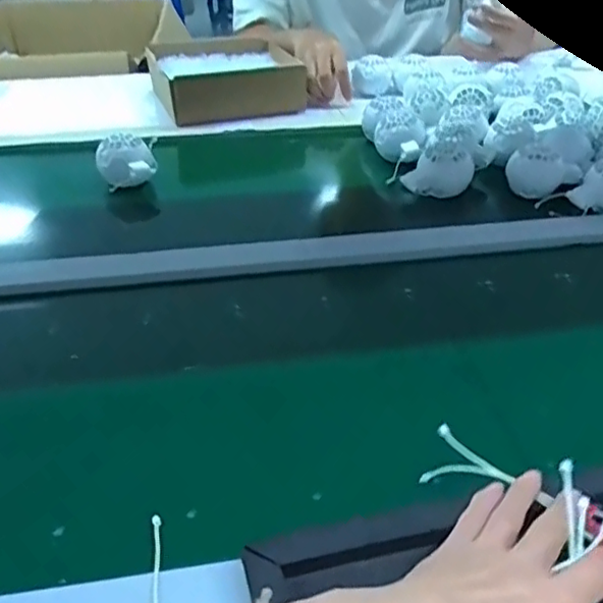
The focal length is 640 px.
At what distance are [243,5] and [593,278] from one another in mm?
807

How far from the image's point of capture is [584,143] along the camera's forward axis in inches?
29.57

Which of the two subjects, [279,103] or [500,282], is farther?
[279,103]

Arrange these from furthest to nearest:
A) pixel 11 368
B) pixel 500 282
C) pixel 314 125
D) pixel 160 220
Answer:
pixel 314 125, pixel 160 220, pixel 11 368, pixel 500 282

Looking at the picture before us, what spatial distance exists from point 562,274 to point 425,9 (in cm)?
75.1

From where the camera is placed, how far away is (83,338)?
0.642 meters

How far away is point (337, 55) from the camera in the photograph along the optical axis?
904mm

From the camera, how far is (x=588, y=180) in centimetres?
69.4

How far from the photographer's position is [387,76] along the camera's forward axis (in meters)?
0.978

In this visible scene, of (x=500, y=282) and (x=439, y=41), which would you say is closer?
(x=500, y=282)

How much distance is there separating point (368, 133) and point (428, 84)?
0.130 meters

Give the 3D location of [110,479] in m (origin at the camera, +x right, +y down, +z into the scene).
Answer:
(-0.234, 0.218, 0.781)

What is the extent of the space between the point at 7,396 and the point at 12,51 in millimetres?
832

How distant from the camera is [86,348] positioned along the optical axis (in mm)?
653

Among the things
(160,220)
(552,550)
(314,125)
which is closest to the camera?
(552,550)

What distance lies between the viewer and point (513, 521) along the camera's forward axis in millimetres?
327

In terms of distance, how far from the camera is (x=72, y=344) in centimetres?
64.4

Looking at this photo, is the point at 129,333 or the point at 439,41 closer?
the point at 129,333

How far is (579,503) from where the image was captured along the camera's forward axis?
1.082 ft

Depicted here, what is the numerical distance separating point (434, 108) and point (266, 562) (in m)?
0.686

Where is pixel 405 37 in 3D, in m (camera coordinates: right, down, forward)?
(0.192, -0.487, 1.176)

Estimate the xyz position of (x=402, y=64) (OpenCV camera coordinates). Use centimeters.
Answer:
(15.8, -36.8, 99.3)

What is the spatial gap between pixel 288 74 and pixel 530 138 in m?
0.333
